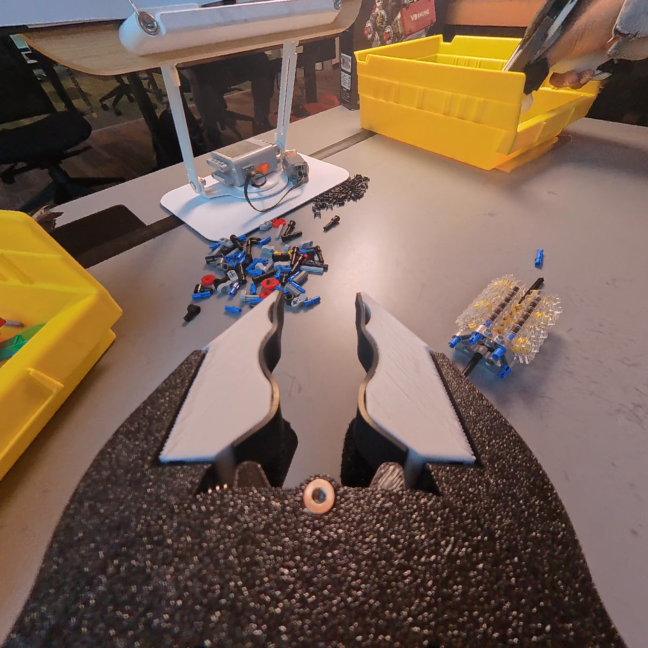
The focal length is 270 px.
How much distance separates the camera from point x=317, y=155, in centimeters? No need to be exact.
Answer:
44 centimeters
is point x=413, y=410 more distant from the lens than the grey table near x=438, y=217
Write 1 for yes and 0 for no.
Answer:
0
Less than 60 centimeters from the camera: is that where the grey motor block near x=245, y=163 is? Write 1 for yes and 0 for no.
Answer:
1
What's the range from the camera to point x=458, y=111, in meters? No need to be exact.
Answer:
0.36 meters
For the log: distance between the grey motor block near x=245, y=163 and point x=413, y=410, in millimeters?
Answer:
372 millimeters
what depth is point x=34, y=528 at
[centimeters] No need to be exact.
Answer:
15 centimeters
